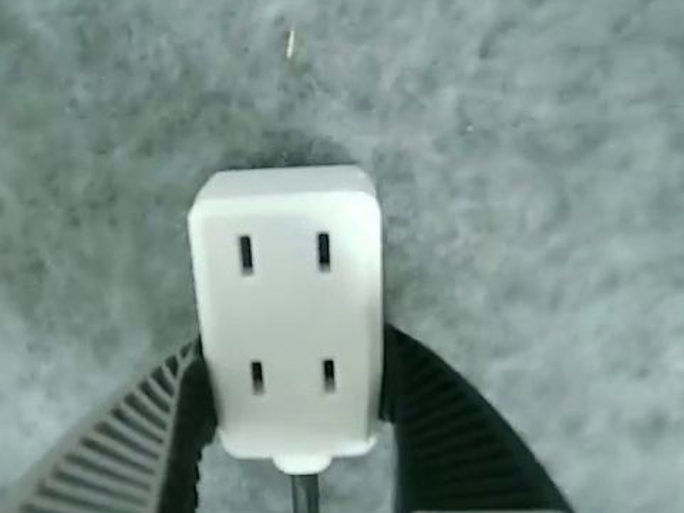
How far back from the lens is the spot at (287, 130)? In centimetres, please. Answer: Looks like 11.7 centimetres.
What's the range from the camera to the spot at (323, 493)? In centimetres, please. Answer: It's 15.1 centimetres away.
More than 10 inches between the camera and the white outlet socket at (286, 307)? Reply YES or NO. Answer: NO
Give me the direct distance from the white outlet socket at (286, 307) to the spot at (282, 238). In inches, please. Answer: That's roughly 0.5 inches.
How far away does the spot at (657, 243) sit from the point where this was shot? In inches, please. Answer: About 5.0 inches from the camera.
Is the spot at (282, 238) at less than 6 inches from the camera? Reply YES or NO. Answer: YES
